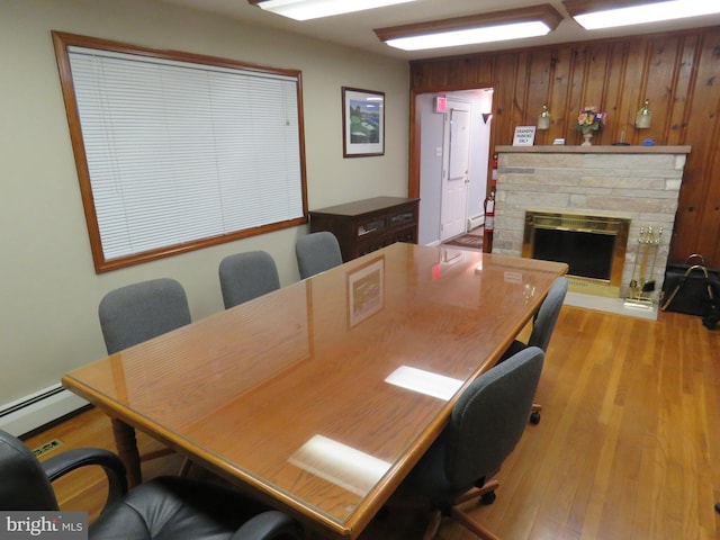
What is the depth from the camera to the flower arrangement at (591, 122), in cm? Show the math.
Opposite edges: (576, 121), (604, 121)
Real span across the line of sight ≈ 27.1 cm
Span in the image = 604 - 576 = 28 px
Focal length ≈ 430 px
Depth = focal length · real span / span in the image = 430 · 27.1 / 28 = 416.2 cm
